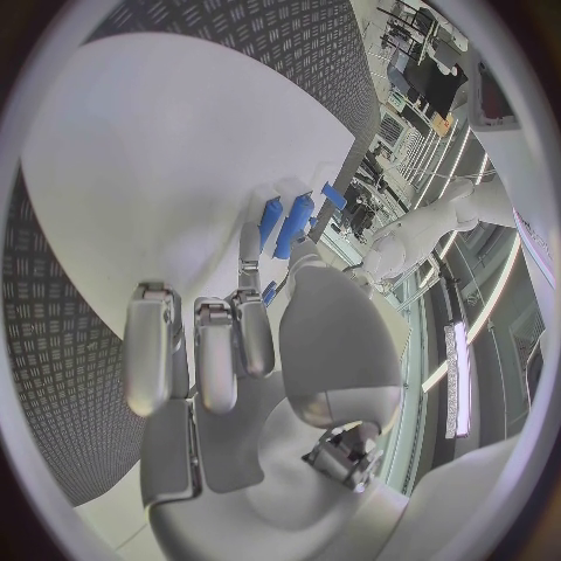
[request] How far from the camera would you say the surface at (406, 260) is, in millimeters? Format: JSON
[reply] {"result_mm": 318}
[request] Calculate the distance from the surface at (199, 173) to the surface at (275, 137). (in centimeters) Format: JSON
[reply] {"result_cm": 5.7}
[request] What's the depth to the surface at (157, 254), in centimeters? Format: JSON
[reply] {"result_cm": 6.9}
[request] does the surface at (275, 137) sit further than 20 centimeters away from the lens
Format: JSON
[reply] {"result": false}
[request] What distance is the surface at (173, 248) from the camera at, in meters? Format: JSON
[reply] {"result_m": 0.077}
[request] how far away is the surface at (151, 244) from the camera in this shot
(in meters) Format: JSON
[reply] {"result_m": 0.063}
